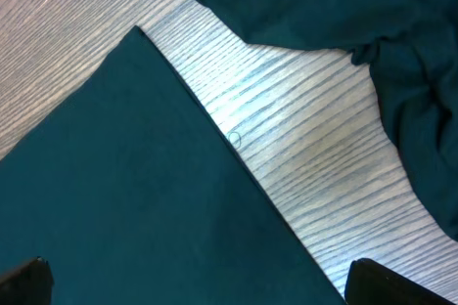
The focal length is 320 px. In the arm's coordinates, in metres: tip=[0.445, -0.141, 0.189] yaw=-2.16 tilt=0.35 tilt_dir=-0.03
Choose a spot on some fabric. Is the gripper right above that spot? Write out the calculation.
Fabric: pixel (429, 30)
Where the gripper would land: (240, 169)
Error right in the image ≈ 0.129 m
Error up in the image ≈ 0.107 m
Image right, in the arm's axes = (cos(yaw), sin(yaw)) = (cos(-2.16), sin(-2.16)) = (-0.556, -0.831)
Image up, in the arm's axes = (-sin(yaw), cos(yaw)) = (0.831, -0.556)
Move = error right × image right + error up × image up = 0.129 × (-0.556, -0.831) + 0.107 × (0.831, -0.556) = (0.017, -0.167) m
Target = tip + move = (0.445, -0.141) + (0.017, -0.167) = (0.462, -0.308) m
Distance to move = √(0.017² + (-0.167)²) = 0.168 m
Lined up (within 0.02 m)? 0.168 ≥ 0.02, so no
